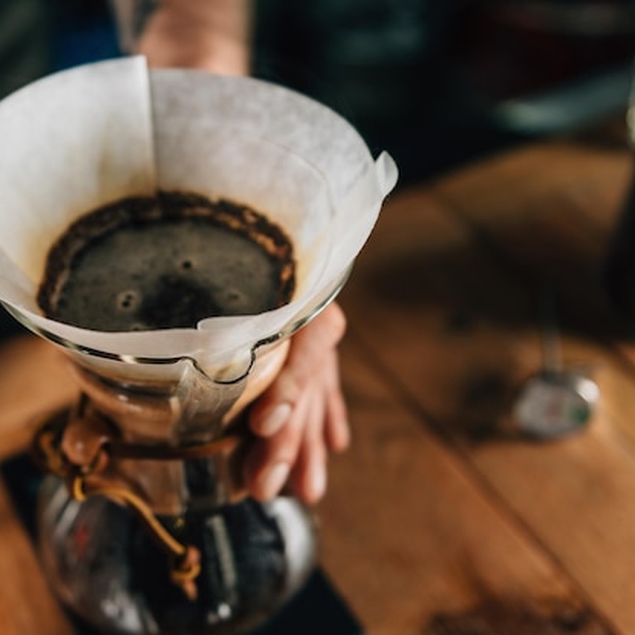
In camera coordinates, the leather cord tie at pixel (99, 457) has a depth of 50.5 cm.
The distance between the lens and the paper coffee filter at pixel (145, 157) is 52.2 cm.
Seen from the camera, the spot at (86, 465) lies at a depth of 50.4 cm.
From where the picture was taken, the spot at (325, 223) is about 49.1 cm away.
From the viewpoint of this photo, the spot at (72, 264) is 50.6 cm away.
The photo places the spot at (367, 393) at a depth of 67.2 cm.
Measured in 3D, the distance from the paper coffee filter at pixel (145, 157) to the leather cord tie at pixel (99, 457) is 11.4 cm.
